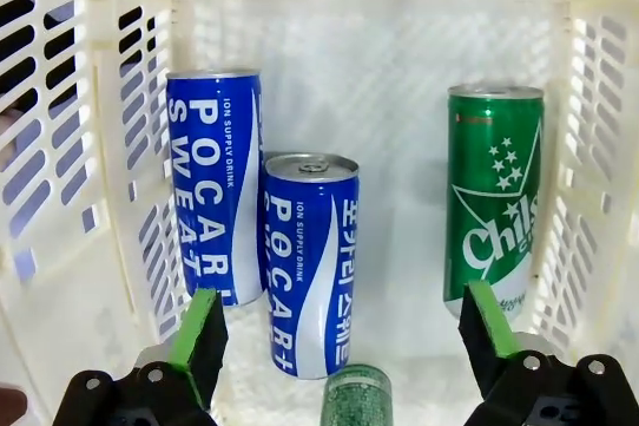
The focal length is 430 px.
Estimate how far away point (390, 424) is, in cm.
24.3
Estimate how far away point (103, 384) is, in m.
0.084
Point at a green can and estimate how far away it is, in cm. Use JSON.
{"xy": [494, 122], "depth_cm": 18.7}
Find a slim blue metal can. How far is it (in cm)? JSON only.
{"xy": [311, 188], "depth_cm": 20.2}
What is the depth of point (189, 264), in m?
0.230
